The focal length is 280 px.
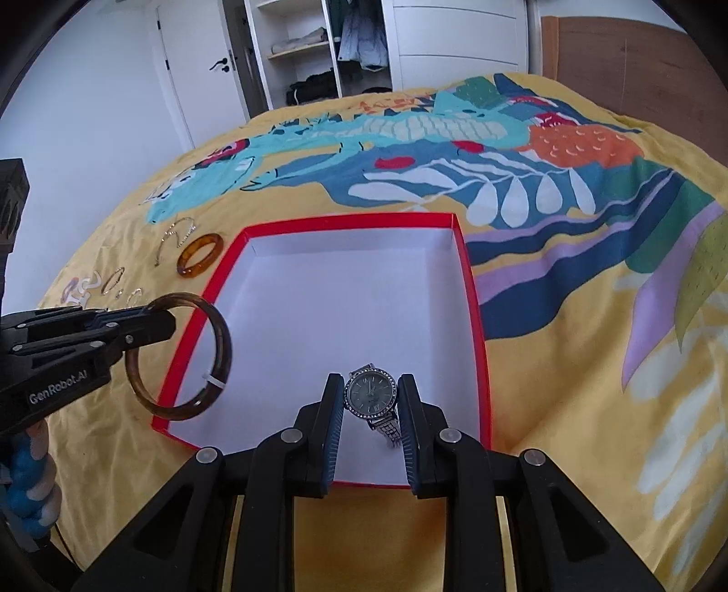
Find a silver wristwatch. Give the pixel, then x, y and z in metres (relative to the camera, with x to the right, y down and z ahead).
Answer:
(370, 394), at (0.000, 0.032, 0.105)

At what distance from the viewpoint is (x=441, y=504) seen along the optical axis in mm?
125

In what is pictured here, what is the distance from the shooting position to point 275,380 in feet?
0.626

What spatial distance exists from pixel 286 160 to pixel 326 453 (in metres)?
0.542

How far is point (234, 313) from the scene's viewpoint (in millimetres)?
236

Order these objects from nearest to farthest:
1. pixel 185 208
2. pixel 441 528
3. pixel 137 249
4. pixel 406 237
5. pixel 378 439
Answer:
pixel 441 528
pixel 378 439
pixel 406 237
pixel 137 249
pixel 185 208

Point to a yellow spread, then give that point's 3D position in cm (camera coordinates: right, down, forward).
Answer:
(569, 410), at (11.7, 5.8, 12.7)

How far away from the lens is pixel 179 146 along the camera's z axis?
5.627ft

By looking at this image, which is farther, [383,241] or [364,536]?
[383,241]

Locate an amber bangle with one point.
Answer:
(200, 255)

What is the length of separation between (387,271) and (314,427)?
17.9cm

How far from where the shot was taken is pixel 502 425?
14.8cm

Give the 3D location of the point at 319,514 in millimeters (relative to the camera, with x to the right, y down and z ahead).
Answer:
(-29, 117, 129)

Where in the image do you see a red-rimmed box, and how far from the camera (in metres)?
(469, 293), 0.177 metres

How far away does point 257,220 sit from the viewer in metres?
0.333

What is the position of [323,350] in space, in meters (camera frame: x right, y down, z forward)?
(-0.034, 0.029, 0.203)

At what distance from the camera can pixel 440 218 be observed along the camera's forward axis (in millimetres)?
226

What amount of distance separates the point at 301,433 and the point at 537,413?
14.6cm

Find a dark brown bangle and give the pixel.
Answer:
(225,346)

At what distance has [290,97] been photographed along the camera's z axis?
49.75 inches

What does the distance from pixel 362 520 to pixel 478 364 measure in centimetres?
11.2

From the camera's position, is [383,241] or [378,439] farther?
[383,241]

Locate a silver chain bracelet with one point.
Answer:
[175, 237]
